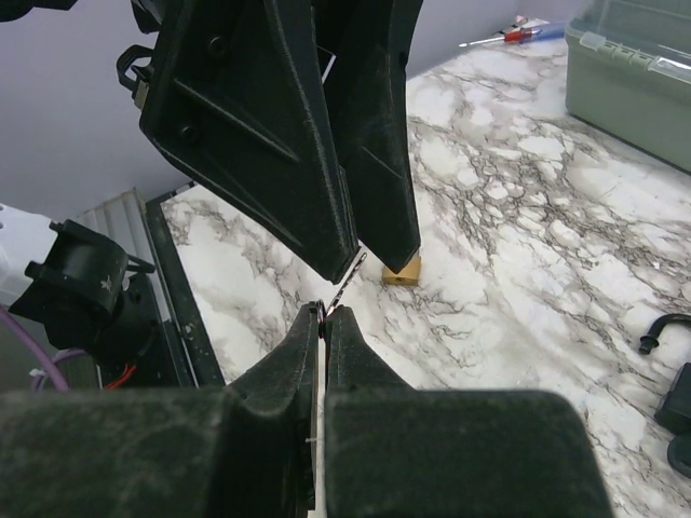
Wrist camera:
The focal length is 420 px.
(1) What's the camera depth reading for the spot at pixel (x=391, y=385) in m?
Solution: ~0.077 metres
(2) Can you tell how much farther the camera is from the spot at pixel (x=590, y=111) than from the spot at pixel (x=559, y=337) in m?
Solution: ~0.149 metres
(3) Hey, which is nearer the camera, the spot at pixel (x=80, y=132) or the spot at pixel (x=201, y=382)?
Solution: the spot at pixel (x=201, y=382)
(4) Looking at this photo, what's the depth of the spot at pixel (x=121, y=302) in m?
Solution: ~0.404 metres
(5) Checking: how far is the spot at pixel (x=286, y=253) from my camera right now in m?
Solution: ~0.497 metres
